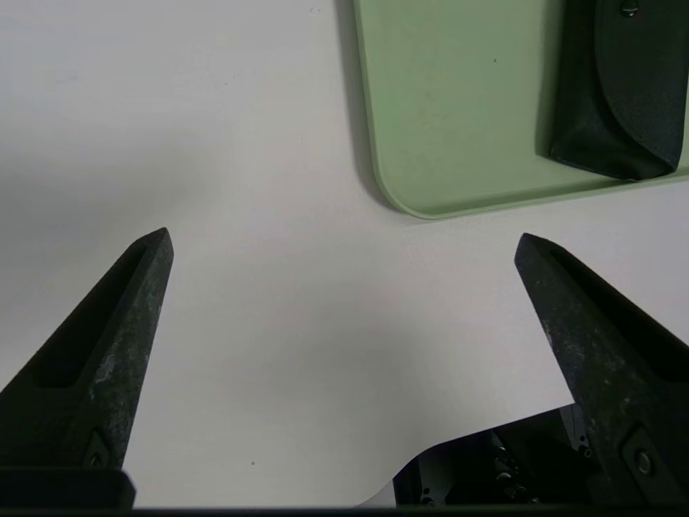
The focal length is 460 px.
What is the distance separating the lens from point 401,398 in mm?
283

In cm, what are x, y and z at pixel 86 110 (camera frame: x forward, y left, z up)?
(21.3, 12.4, 7.1)

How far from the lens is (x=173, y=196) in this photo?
9.03 inches

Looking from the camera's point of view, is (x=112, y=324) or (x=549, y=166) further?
(x=549, y=166)

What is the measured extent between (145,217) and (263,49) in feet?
0.348

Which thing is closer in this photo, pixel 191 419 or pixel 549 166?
pixel 191 419

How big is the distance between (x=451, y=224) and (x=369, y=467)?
154 mm

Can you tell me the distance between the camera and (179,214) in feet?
0.758

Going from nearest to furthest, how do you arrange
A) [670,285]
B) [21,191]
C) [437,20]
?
[21,191] → [437,20] → [670,285]

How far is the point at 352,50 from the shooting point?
0.835 feet

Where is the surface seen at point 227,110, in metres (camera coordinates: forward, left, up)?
(0.235, 0.060, 0.076)

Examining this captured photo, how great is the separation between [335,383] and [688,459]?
20.7cm

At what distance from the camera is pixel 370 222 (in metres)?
0.266

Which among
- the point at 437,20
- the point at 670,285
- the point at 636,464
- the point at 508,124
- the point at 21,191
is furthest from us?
the point at 670,285

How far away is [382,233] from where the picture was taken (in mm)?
269

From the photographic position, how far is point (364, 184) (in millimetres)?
263

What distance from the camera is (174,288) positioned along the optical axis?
233mm

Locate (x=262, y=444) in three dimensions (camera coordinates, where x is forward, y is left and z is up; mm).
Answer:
(256, 46, -105)

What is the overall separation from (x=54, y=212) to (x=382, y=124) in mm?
176

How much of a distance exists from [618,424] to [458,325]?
0.204 m

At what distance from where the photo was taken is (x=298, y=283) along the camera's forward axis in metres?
0.255

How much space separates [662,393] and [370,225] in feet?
0.642

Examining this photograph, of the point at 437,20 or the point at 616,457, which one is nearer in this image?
the point at 616,457
